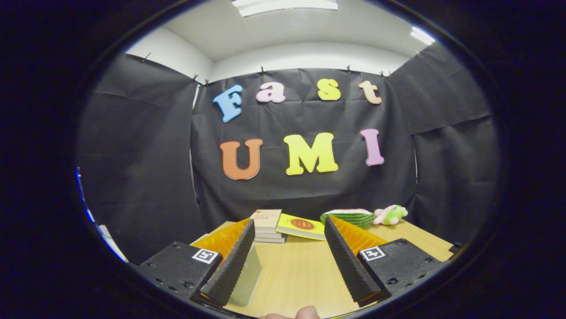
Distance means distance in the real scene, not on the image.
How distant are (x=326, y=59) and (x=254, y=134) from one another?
1.038 m

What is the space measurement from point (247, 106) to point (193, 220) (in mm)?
1096

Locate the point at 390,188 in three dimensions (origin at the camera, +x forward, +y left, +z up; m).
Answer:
(0.859, -0.747, -0.196)

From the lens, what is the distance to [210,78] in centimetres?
110.3

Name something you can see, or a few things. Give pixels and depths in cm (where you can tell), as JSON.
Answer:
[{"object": "yellow book", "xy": [302, 227], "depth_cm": 62.4}, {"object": "watermelon-shaped plush", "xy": [351, 217], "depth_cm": 62.4}, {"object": "light wooden table", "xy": [300, 274]}]

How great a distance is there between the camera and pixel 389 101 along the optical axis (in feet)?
2.832

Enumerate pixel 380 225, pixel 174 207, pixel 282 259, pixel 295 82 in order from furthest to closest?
1. pixel 295 82
2. pixel 174 207
3. pixel 380 225
4. pixel 282 259

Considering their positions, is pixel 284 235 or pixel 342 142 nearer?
pixel 284 235

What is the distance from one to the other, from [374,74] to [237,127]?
1.320 meters

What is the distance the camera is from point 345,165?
2.951 ft

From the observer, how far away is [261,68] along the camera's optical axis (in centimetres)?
98.0

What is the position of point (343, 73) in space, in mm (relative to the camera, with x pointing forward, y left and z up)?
(918, -463, 876)

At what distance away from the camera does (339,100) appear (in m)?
0.916

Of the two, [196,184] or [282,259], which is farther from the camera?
[196,184]

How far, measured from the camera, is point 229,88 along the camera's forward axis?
1.005 metres

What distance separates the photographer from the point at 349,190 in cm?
89.2

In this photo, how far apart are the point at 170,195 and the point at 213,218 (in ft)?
1.340

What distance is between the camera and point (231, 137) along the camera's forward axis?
0.994 meters
